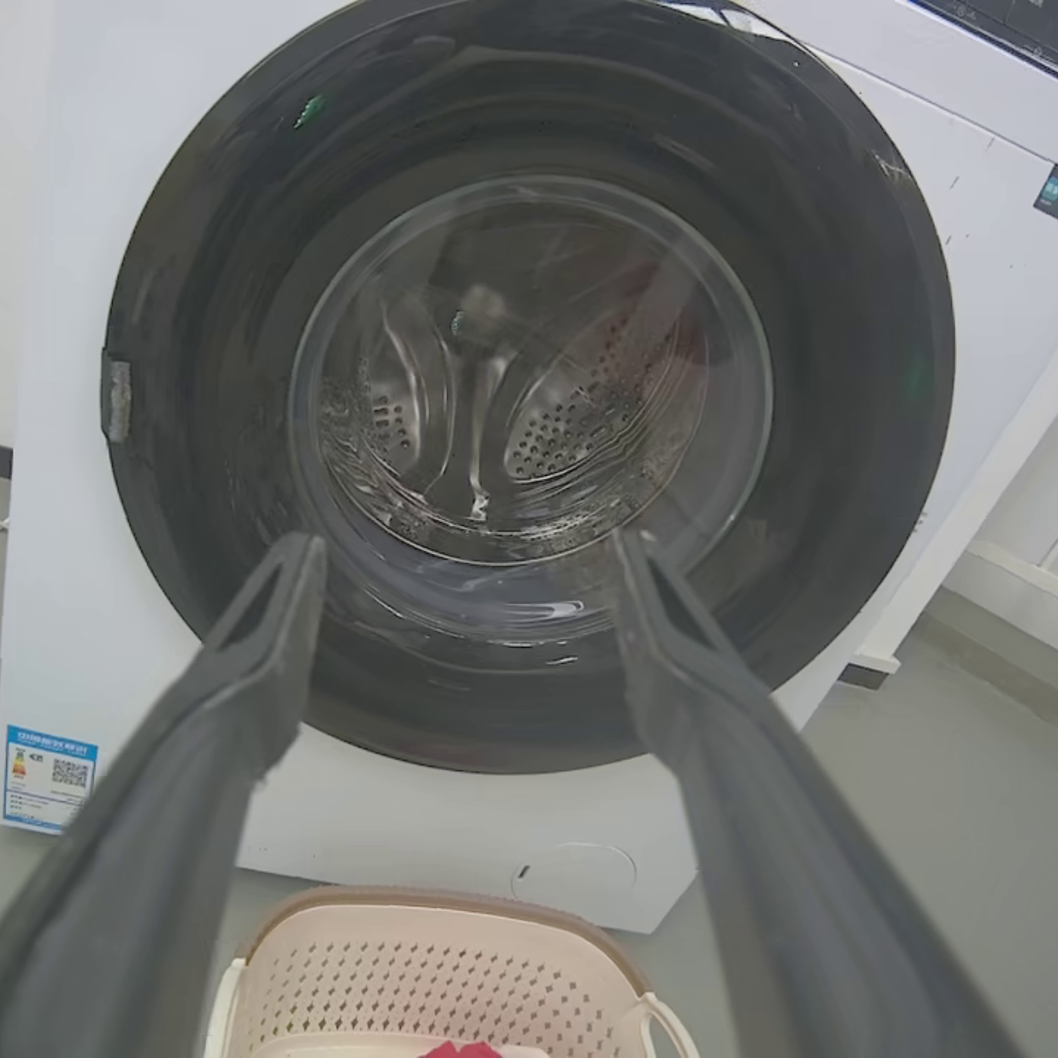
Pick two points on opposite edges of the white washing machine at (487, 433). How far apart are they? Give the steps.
Physical span ≈ 60.9 cm
Endpoints: (21, 399), (975, 469)
Apparent span = √((975 - 21)² + (469 - 399)²) = 957 px
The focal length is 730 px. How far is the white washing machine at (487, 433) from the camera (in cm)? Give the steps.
Distance from the camera = focal length · physical span / apparent span = 730 · 60.9 / 957 = 46.5 cm
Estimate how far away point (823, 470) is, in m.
0.45
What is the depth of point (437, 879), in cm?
64.6
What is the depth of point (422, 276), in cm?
43.8
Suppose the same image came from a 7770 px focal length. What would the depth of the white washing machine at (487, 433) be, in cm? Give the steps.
Distance from the camera = focal length · physical span / apparent span = 7770 · 60.9 / 957 = 494.5 cm
